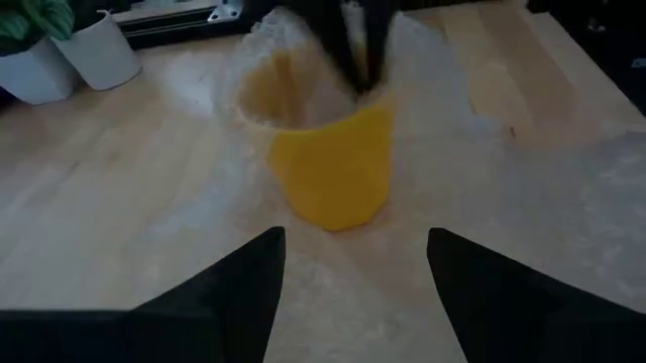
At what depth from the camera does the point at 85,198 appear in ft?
0.98

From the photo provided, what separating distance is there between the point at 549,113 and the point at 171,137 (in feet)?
1.18

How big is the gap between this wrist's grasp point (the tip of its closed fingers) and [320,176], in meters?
0.07

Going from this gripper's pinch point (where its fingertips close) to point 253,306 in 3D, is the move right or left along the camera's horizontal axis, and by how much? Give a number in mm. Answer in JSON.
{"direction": "left", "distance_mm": 27}

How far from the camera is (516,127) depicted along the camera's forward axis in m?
0.27

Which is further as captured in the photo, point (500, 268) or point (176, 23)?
point (176, 23)

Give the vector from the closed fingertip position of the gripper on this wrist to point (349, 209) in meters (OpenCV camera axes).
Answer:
(0.005, -0.003, 0.099)

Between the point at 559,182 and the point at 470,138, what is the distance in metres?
0.07

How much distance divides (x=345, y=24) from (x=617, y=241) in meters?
0.20

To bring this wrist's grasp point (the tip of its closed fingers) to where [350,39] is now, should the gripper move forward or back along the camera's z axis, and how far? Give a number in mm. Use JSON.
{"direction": "forward", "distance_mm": 33}

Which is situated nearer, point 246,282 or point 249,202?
point 246,282

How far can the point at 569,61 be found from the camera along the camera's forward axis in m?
0.32

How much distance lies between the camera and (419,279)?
199 mm

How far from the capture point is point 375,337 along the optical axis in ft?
0.59

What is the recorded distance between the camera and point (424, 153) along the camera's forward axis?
26.7 cm

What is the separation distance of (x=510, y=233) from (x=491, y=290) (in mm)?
159

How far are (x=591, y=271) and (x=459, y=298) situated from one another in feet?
0.51

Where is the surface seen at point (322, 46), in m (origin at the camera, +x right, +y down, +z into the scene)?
(-0.001, -0.061, 0.145)

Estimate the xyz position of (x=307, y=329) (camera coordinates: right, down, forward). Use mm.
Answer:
(-11, 84, 190)

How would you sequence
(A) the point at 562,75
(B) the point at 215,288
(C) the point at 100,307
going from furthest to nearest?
(A) the point at 562,75 > (C) the point at 100,307 > (B) the point at 215,288

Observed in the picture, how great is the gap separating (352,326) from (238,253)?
0.13 metres

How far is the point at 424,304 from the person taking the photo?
188 millimetres

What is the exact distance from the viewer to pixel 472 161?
0.831 feet

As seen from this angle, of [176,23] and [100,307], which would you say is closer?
[100,307]

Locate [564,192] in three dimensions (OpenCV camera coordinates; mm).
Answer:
(164, 5, 222)

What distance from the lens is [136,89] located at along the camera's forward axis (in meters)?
0.42

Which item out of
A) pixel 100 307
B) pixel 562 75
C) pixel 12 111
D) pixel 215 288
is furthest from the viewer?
pixel 12 111
